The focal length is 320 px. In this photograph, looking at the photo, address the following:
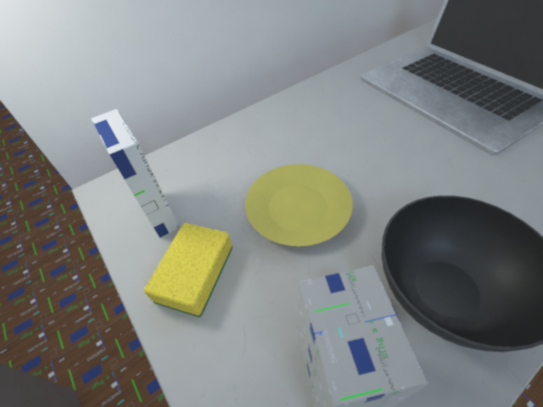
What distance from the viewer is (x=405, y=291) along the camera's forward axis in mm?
401

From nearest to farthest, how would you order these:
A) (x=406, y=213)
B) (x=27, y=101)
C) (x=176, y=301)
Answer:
(x=176, y=301) → (x=406, y=213) → (x=27, y=101)

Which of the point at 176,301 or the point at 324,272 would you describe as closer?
the point at 176,301

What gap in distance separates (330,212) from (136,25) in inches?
18.57

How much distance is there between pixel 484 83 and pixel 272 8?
1.606ft

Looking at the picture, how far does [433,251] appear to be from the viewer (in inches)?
17.27

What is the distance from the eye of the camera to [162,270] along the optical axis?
1.357ft

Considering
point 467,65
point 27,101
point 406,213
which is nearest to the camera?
point 406,213

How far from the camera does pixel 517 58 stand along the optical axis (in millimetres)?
661

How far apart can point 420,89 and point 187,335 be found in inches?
26.02

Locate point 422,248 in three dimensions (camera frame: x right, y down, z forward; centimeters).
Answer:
(20.9, 6.2, 43.8)

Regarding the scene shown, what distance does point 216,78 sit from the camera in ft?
2.37

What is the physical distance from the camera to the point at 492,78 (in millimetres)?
695

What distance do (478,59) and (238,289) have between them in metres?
0.74

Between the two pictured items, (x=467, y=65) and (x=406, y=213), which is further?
(x=467, y=65)

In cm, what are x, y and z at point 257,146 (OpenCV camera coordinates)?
(-2.7, -11.2, 62.0)

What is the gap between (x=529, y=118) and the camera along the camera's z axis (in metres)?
0.60

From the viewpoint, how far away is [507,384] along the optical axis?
340 mm

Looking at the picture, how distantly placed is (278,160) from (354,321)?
0.40m

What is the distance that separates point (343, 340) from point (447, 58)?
2.592ft

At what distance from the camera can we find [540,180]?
1.700 ft

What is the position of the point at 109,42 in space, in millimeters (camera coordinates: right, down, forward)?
(-283, -280, 552)

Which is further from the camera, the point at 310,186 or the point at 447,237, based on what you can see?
the point at 310,186
